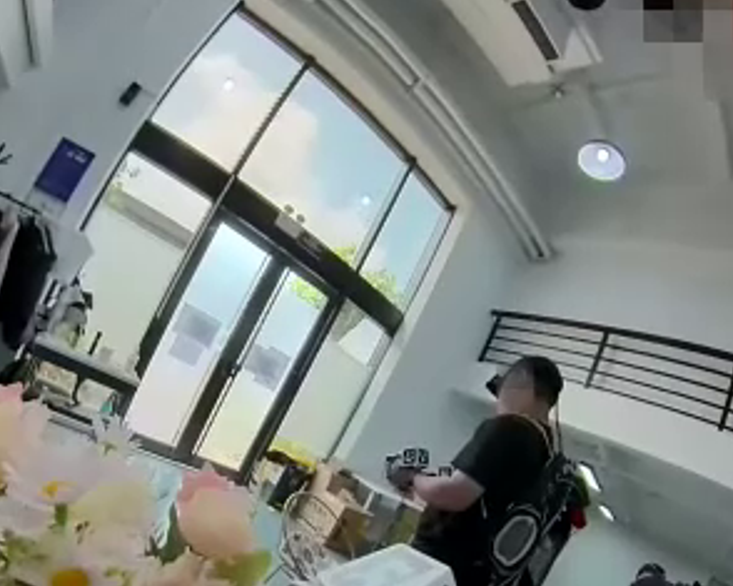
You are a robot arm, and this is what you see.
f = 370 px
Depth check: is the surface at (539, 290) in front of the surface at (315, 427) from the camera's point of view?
No
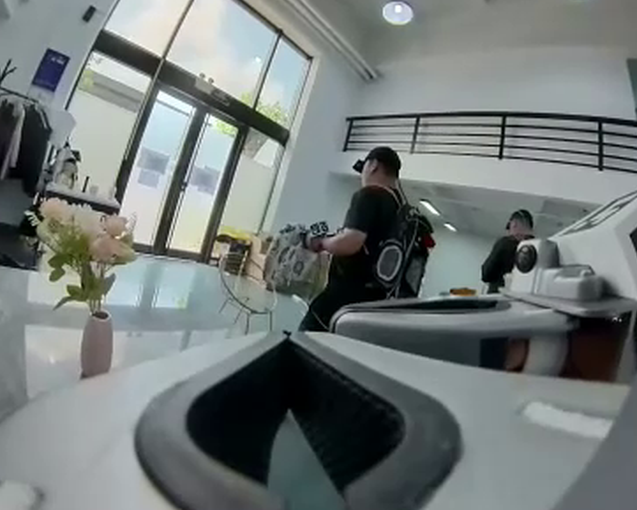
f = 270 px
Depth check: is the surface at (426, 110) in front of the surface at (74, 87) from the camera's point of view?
No
